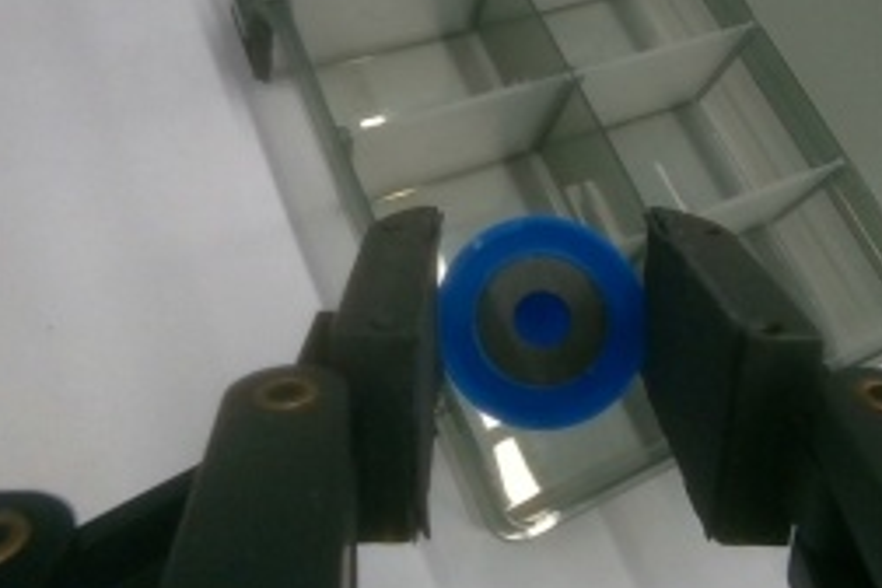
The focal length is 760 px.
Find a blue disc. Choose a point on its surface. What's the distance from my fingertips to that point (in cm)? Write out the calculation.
Where the fingertips would meet: pixel (531, 261), depth ≈ 11.2 cm
Blue disc: pixel (547, 243), depth ≈ 8.9 cm
Forward = object depth − fingertip depth = 8.9 − 11.2 = -2.3 cm
Right of the fingertips ≈ 0.0 cm
Down from the fingertips ≈ -0.3 cm
Total distance = √(forward² + right² + down²) = √((-2.3)² + 0.0² + (-0.3)²) = 2.3 cm
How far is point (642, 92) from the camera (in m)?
0.233
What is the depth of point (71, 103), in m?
0.216
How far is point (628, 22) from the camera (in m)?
0.268
